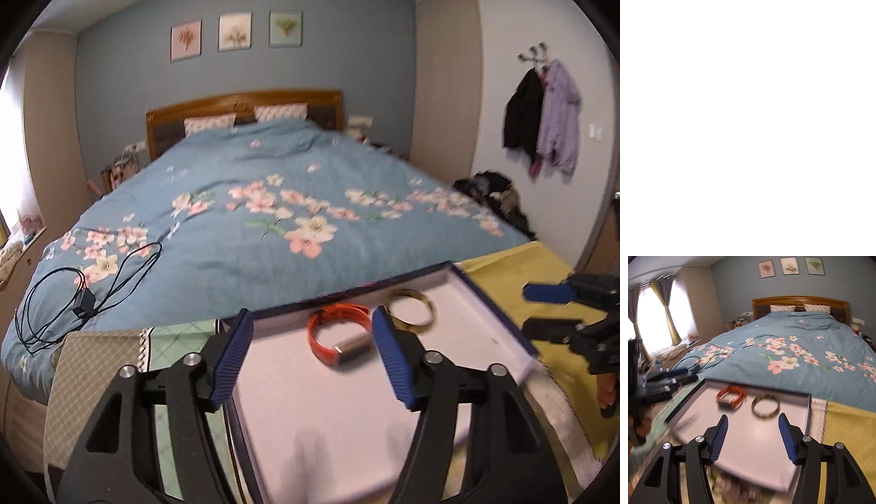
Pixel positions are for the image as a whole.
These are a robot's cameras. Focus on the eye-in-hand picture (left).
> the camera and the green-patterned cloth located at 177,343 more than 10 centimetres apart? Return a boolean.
true
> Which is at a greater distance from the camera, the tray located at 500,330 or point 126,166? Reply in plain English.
Between point 126,166 and the tray located at 500,330, the one that lies farther from the camera is point 126,166.
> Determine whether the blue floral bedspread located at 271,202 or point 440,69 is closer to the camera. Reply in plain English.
Of the blue floral bedspread located at 271,202 and point 440,69, the shallower in depth is the blue floral bedspread located at 271,202.
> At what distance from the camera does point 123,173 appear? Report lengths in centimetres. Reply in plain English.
The distance between the lens and point 123,173 is 161.1 centimetres.
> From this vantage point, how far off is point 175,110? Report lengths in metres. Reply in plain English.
Along the camera's viewing axis, point 175,110 is 1.558 metres out.
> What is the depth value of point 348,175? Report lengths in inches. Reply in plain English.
In this image, the depth of point 348,175 is roughly 38.2 inches.
